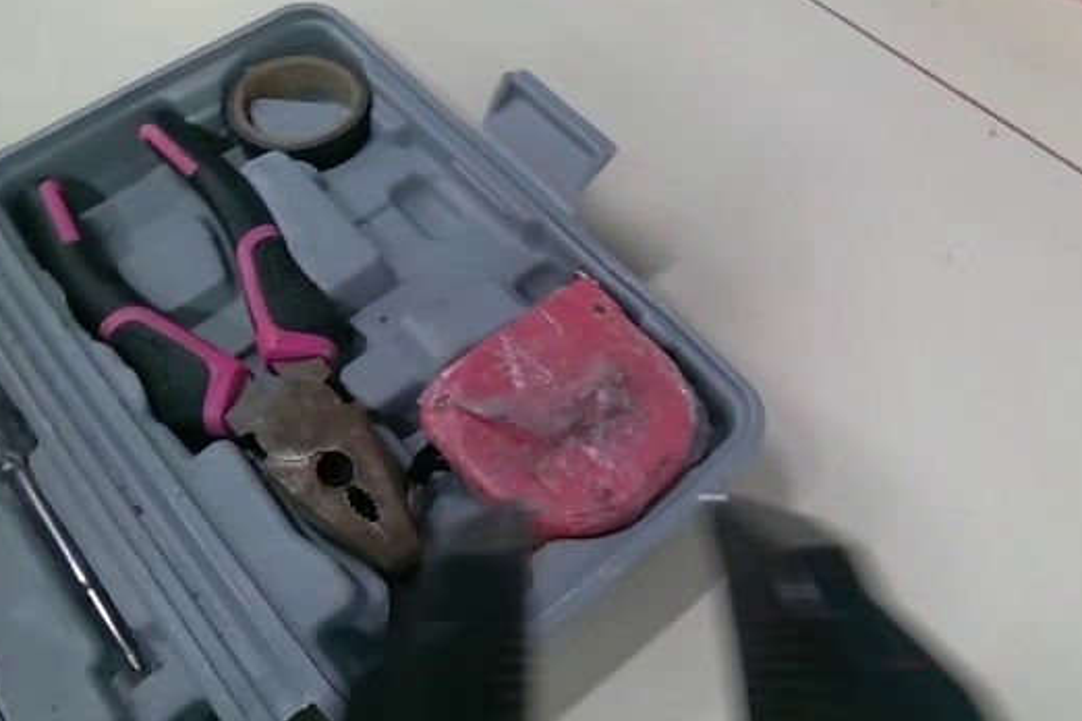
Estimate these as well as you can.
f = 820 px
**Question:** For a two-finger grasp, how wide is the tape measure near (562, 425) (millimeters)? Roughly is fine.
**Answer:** ~55 millimetres

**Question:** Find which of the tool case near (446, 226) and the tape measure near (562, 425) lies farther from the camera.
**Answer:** the tool case

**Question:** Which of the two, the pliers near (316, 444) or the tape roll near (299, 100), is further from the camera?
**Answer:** the tape roll

